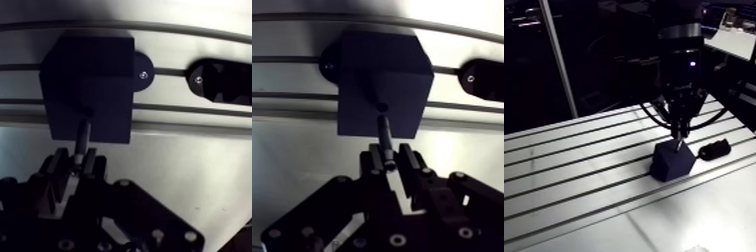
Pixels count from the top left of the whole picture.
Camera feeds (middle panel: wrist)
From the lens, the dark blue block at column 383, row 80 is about 0.198 metres away.
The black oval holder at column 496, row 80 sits 0.258 metres from the camera.
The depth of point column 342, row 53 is 0.203 metres.
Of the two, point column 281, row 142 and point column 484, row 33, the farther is point column 281, row 142.
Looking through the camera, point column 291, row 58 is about 0.257 metres away.
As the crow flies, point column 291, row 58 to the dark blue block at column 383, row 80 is 0.119 metres.
